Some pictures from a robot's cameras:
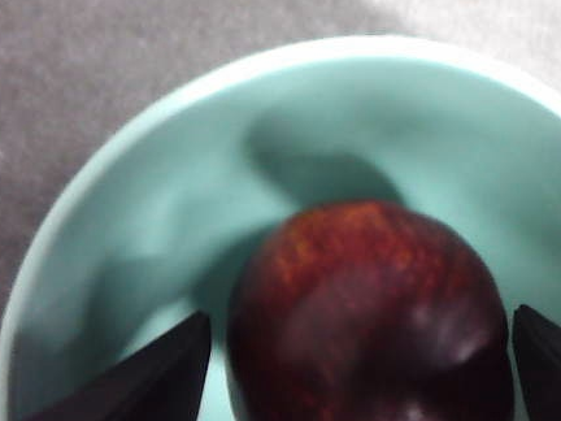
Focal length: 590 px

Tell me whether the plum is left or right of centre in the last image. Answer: right
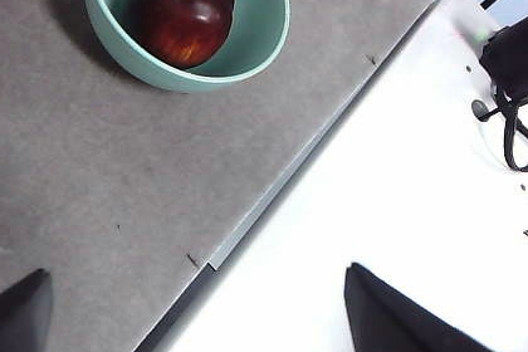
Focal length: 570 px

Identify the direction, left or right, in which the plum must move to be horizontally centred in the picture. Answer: right
